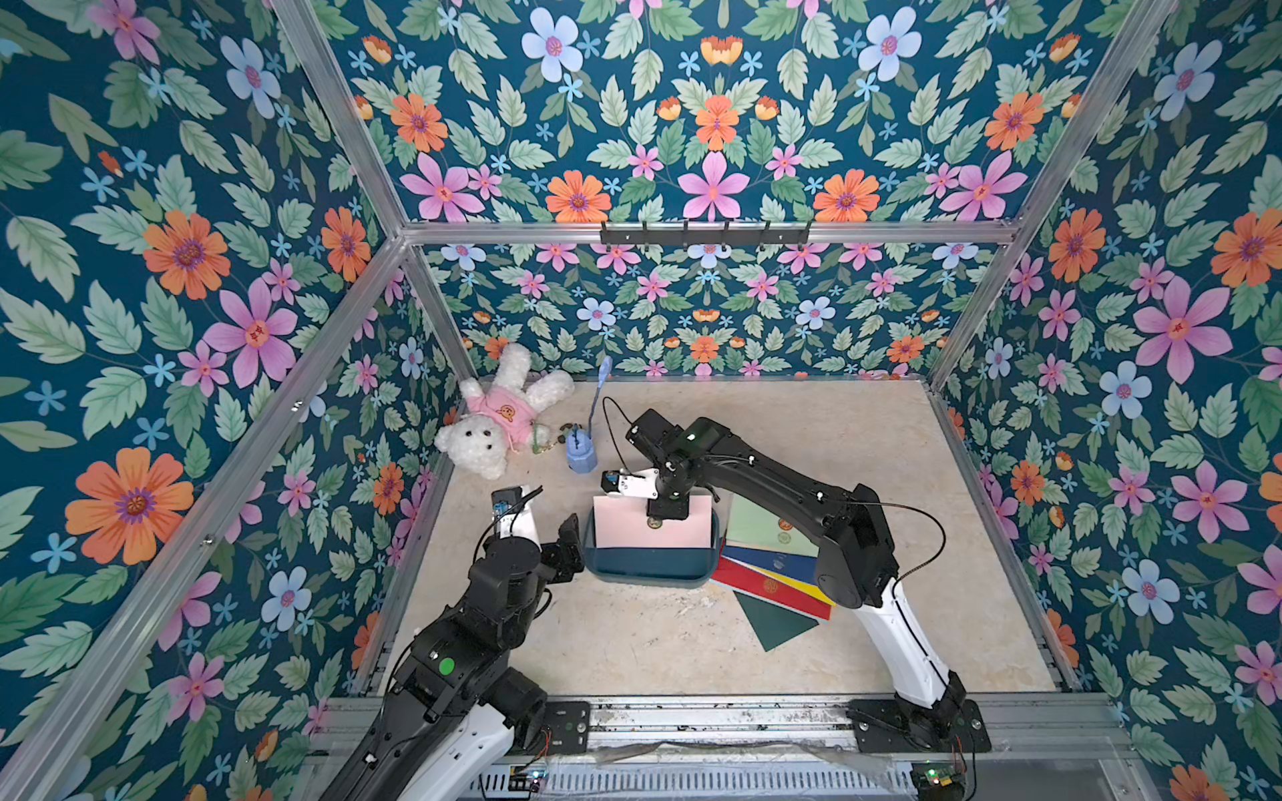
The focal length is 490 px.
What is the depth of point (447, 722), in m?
0.471
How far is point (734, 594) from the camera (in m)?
0.886
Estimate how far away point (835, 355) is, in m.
1.218
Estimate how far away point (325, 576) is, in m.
0.793
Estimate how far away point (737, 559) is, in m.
0.916
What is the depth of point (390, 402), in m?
0.957
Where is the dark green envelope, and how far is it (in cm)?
(772, 625), 85.6 cm
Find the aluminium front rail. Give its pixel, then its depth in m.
(633, 741), 0.745 m
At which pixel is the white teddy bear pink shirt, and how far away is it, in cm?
(500, 420), 104.2 cm
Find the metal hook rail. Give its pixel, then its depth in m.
(725, 236), 0.932 m
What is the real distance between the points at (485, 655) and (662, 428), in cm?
36.6
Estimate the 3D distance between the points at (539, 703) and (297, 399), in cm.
53.6
